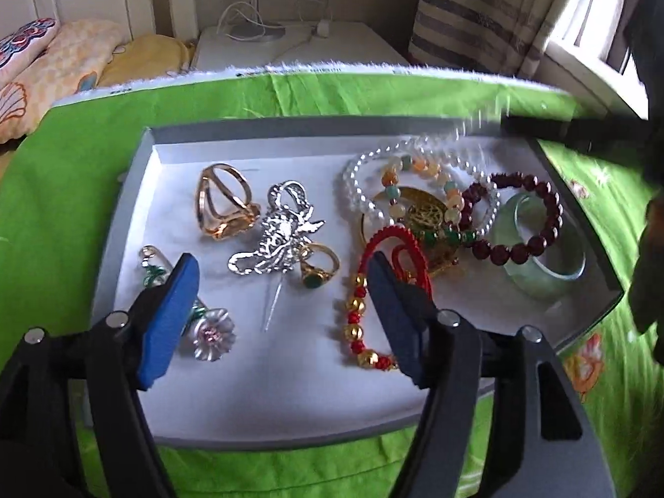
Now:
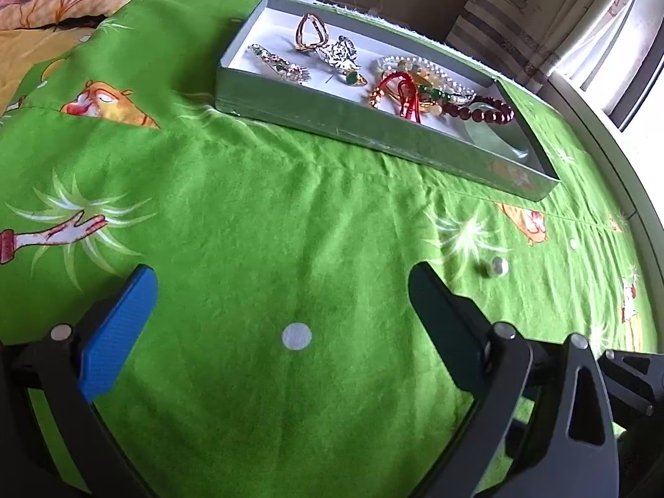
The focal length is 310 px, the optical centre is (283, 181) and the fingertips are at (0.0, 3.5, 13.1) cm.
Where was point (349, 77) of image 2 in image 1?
[305, 273]
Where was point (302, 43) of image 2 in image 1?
[217, 219]
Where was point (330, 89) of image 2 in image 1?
[276, 326]
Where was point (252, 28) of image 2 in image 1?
[137, 206]
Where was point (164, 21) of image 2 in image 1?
[38, 212]
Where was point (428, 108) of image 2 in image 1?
[445, 274]
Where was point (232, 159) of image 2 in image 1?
out of view
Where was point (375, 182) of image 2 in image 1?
[369, 482]
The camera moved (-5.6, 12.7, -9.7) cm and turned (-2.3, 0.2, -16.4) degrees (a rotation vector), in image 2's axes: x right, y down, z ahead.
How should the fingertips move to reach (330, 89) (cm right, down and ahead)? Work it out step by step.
Same point in image 1: (276, 326)
Lens distortion: small
Corrected for the turn = (276, 326) rotated by (2.3, -0.2, 16.4) degrees = (237, 303)
Shift in y = 303 - 89 = 214 px
Pixels from centre = 303 - 181 = 122 px
Depth = (focal length * move down - pixels from centre * move ahead) / shift = (310 * 12.7 - 122 * (-9.7)) / 214 = (3937 - (-1183.4)) / 214 = 5120.4 / 214 = 23.9 cm
Right of the camera: about 3.8 cm
Down from the camera: about -7.4 cm
Offset = (right, down, depth) - fingertips = (3.8, -7.4, 23.9) - (0.0, 3.5, 13.1) = (3.8, -10.9, 10.8) cm
Would closing now pinch that exact spot? no
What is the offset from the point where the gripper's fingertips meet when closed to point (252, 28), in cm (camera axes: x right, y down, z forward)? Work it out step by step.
Same point in image 1: (137, 206)
Lens distortion: too large to triangulate
Depth by eye: about 25.4 cm
Right of the camera: about -2.7 cm
Down from the camera: about -13.8 cm
Offset = (right, down, depth) - fingertips = (-2.7, -13.8, 25.4) - (0.0, 3.5, 13.1) = (-2.7, -17.3, 12.3) cm
Would closing now pinch that exact spot? no
